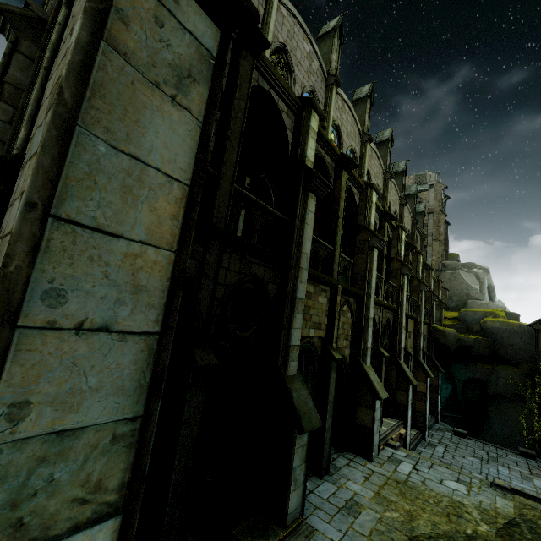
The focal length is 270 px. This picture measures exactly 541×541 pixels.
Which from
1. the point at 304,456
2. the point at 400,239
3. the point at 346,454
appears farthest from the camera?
the point at 400,239

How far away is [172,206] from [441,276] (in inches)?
1749

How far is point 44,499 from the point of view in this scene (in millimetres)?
1446

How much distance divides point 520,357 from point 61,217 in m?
35.5

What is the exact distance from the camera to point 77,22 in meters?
3.02

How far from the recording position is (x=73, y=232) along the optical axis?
5.10 feet

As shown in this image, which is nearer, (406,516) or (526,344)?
(406,516)

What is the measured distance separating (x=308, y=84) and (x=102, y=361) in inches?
699

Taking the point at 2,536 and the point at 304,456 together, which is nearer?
the point at 2,536

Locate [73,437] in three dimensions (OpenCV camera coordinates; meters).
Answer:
(-1.13, 0.96, 1.55)

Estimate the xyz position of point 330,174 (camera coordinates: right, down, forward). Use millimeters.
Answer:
(2444, -3935, 11094)

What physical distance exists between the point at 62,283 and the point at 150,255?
1.77 feet

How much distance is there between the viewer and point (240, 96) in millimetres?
6609

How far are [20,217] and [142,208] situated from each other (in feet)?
2.12

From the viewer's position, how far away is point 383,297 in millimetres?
15258

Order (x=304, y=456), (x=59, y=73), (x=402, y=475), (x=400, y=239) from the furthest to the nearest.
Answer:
(x=400, y=239), (x=402, y=475), (x=304, y=456), (x=59, y=73)

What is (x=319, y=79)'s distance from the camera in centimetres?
1620

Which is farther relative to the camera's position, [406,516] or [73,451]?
[406,516]

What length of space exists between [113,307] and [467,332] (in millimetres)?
36612

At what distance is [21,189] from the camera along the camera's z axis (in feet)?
8.91

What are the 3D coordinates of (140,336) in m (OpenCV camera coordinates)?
(-0.89, 0.45, 1.85)

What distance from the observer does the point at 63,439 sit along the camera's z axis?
151 cm

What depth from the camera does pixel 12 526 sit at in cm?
135
